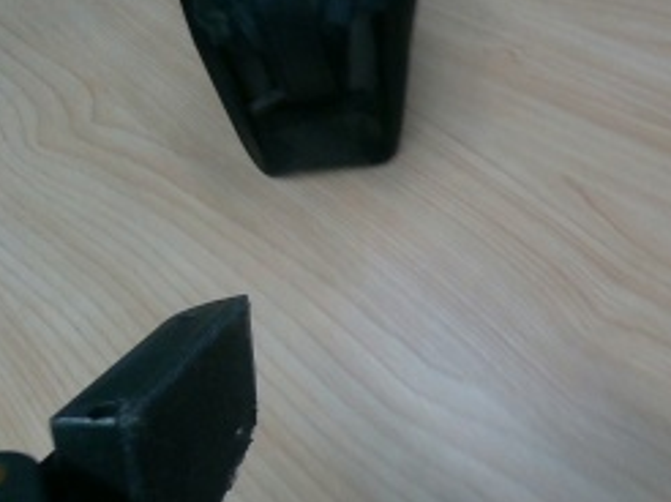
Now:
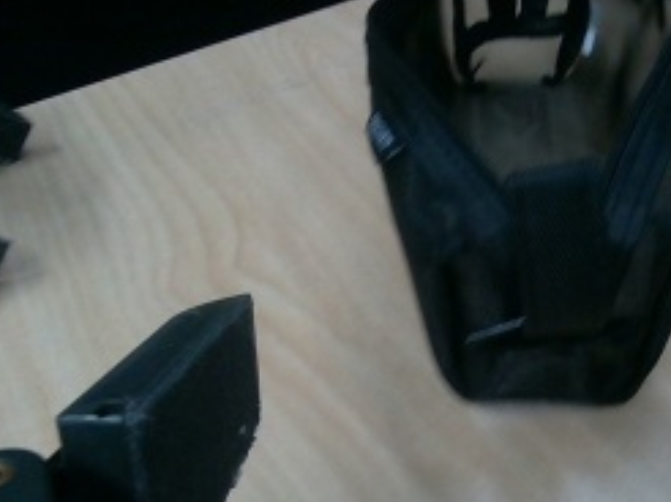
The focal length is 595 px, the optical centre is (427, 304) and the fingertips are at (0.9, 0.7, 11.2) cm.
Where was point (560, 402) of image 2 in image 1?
[340, 167]
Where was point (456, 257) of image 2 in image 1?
[229, 42]
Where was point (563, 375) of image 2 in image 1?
[336, 147]
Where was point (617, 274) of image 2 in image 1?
[342, 49]
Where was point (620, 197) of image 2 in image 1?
out of view
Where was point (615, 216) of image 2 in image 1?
[329, 3]
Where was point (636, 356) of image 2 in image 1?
[382, 118]
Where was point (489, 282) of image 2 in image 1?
[258, 61]
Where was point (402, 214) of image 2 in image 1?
[194, 28]
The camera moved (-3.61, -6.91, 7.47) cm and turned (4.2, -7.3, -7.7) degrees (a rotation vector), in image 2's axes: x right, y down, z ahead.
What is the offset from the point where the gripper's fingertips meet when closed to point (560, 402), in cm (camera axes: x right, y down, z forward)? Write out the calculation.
In image 1: (340, 167)
Lens distortion: small
With the camera's turn undone = (340, 167) rotated by (-4.2, 7.3, 7.7) degrees = (433, 208)
Parallax in y = 208 - 402 = -194 px
Pixels from centre = 208 - 304 = -96 px
Depth = (focal length × move down - pixels from centre × move ahead) / parallax = (595 × (-6.91) - (-96) × 7.47) / (-194) = (-4111.45 - (-717.12)) / (-194) = -3394.33 / (-194) = 17.5 cm
Right of the camera = (x - centre x) × depth / focal length = (560 - 427) × 17.5 / 595 = 3.9 cm
Down from the camera = (y - centre y) × depth / focal length = (402 - 304) × 17.5 / 595 = 2.9 cm
Offset = (right, down, depth) - fingertips = (3.9, 2.9, 17.5) - (0.9, 0.7, 11.2) = (3.0, 2.2, 6.3) cm
Is that point where the fingertips would close? no
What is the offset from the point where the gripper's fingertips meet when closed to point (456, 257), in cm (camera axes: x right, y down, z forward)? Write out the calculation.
In image 1: (229, 42)
Lens distortion: small
With the camera's turn undone = (229, 42) rotated by (-4.2, 7.3, 7.7) degrees = (346, 82)
Parallax in y = 82 - 257 = -175 px
Pixels from centre = 82 - 304 = -222 px
Depth = (focal length × move down - pixels from centre × move ahead) / parallax = (595 × (-6.91) - (-222) × 7.47) / (-175) = (-4111.45 - (-1658.34)) / (-175) = -2453.11 / (-175) = 14.0 cm
Right of the camera = (x - centre x) × depth / focal length = (456 - 427) × 14.0 / 595 = 0.7 cm
Down from the camera = (y - centre y) × depth / focal length = (257 - 304) × 14.0 / 595 = -1.1 cm
Offset = (right, down, depth) - fingertips = (0.7, -1.1, 14.0) - (0.9, 0.7, 11.2) = (-0.2, -1.8, 2.8) cm
Is that point where the fingertips would close? no
